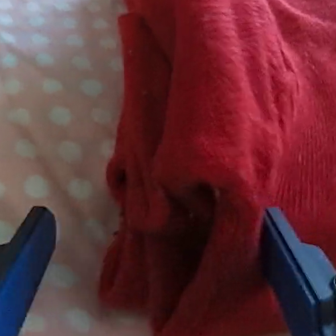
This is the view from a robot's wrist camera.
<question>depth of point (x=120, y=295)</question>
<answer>5.1 in.</answer>
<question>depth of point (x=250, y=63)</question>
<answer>4.7 in.</answer>
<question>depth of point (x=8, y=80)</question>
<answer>6.4 in.</answer>
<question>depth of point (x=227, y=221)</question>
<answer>4.0 in.</answer>
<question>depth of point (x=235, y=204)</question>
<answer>3.9 in.</answer>
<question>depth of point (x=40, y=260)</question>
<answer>4.0 in.</answer>
